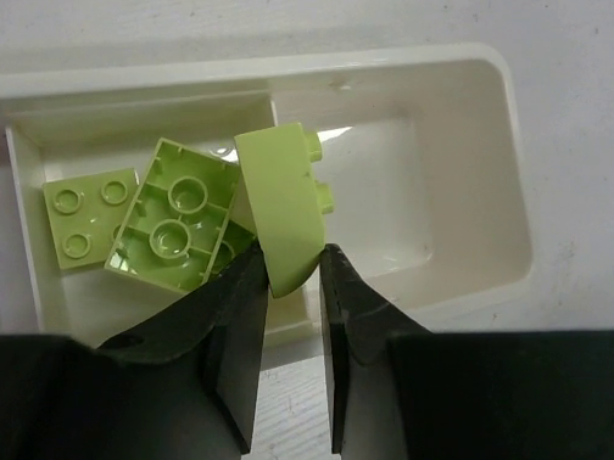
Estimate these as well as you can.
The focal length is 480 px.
Query: Moving the white tray at 416,124 away from the photo's centre by pushing: which side is the pusher on, left or right?
1) left
2) right
Result: 1
Query: Scanning sideways across the image, starting from which edge, right or left, would the white tray at 416,124 turn up later?
1) left
2) right
Result: 1
